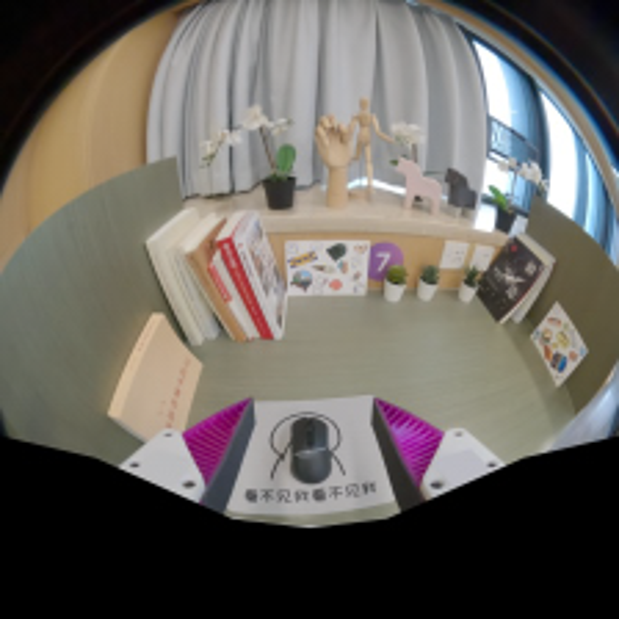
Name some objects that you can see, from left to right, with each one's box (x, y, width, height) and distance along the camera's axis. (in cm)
- beige book: [108, 312, 94, 130]; 32.2 cm
- white book: [146, 207, 58, 138]; 35.1 cm
- white orchid plant: [199, 105, 97, 75]; 36.5 cm
- white book: [213, 251, 47, 89]; 45.1 cm
- red book: [216, 210, 58, 130]; 37.3 cm
- white mouse pad: [227, 395, 171, 127]; 28.6 cm
- white book: [232, 213, 55, 127]; 41.4 cm
- sticker sheet: [285, 240, 85, 56]; 59.4 cm
- black computer mouse: [290, 417, 42, 67]; 28.6 cm
- wooden hand model: [315, 116, 41, 91]; 45.2 cm
- wooden mannequin figure: [351, 97, 44, 96]; 49.8 cm
- small potted plant: [384, 265, 25, 36]; 57.6 cm
- white orchid plant: [392, 122, 34, 38]; 49.9 cm
- pink horse figurine: [395, 158, 47, 58]; 54.5 cm
- small potted plant: [417, 265, 22, 36]; 58.5 cm
- small potted plant: [459, 265, 22, 39]; 59.6 cm

